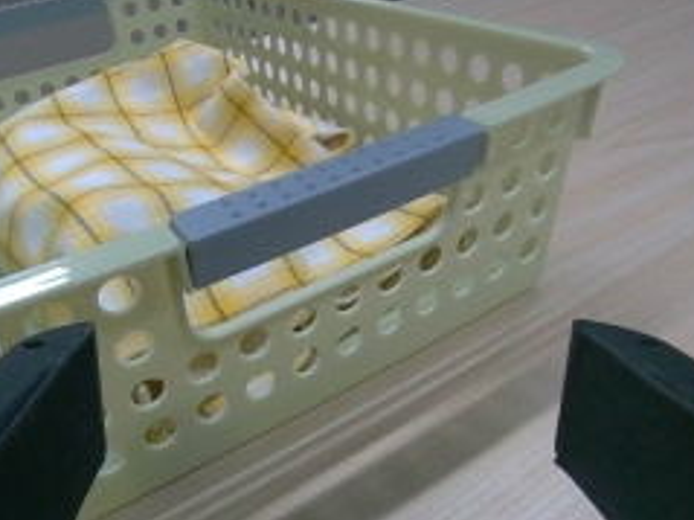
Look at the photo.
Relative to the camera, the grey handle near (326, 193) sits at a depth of 13 cm.
